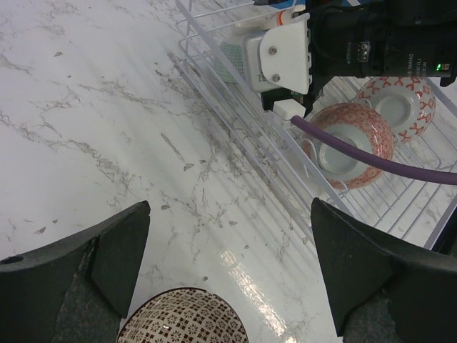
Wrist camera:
<question>Tell me which is closer to the gripper: the brown patterned bowl at pixel 354,123 or the dish rack at pixel 405,207. Tell me briefly.</question>
<answer>Go with the brown patterned bowl.</answer>
<question>gripper has to go right for the orange-and-white patterned bowl at pixel 405,101?</question>
<answer>Yes</answer>
<question>From the tips of the fingers, how far forward along the approach axis is the orange-and-white patterned bowl at pixel 405,101 in millimetres? A rough figure will do. Tell me briefly.</question>
<answer>About 247 millimeters along the axis.</answer>
